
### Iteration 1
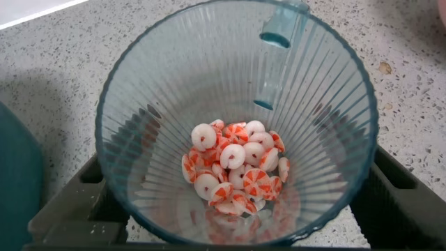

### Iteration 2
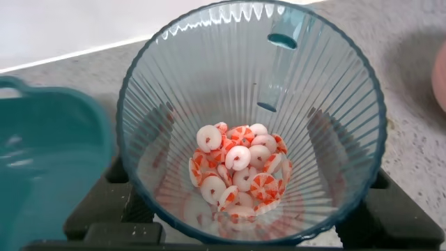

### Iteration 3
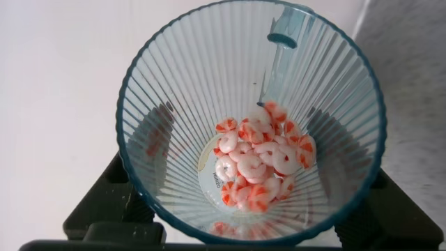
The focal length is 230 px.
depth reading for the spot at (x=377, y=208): 7.0 centimeters
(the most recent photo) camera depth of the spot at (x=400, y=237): 6.3 centimeters
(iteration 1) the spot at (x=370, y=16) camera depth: 19.8 centimeters
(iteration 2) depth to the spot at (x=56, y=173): 23.5 centimeters
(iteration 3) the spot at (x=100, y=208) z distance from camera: 7.1 centimeters
